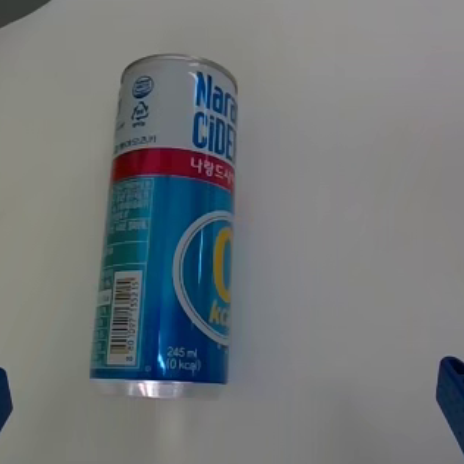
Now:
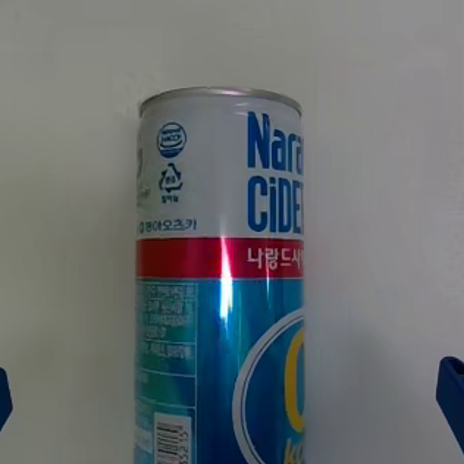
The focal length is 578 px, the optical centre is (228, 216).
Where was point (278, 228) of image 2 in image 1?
[214, 149]
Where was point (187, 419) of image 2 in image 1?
[139, 272]
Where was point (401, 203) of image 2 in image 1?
[313, 161]
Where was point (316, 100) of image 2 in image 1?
[254, 93]
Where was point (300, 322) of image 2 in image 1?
[227, 222]
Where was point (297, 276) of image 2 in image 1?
[227, 188]
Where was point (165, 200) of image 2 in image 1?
[135, 125]
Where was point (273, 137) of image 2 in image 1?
[214, 90]
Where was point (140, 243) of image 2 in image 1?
[114, 159]
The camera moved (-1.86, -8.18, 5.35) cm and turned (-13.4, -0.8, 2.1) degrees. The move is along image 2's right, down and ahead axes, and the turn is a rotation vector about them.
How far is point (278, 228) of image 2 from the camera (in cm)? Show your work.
Same point in image 1: (214, 149)
Lens distortion: small
Without the rotation = (214, 149) rotated by (13.4, 0.8, -2.1) degrees = (216, 6)
Disparity in y = 6 - 228 = -222 px
Pixels from centre = 6 - 216 = -210 px
Depth = (focal length × move down - pixels from centre × move ahead) / disparity = (578 × (-8.18) - (-210) × 5.35) / (-222) = (-4728.04 - (-1123.5)) / (-222) = -3604.54 / (-222) = 16.2 cm
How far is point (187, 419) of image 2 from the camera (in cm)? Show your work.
Same point in image 1: (139, 272)
Lens distortion: small
Without the rotation = (139, 272) rotated by (13.4, 0.8, -2.1) degrees = (147, 139)
Disparity in y = 139 - 419 = -280 px
Pixels from centre = 139 - 216 = -77 px
Depth = (focal length × move down - pixels from centre × move ahead) / disparity = (578 × (-8.18) - (-77) × 5.35) / (-280) = (-4728.04 - (-411.95)) / (-280) = -4316.09 / (-280) = 15.4 cm
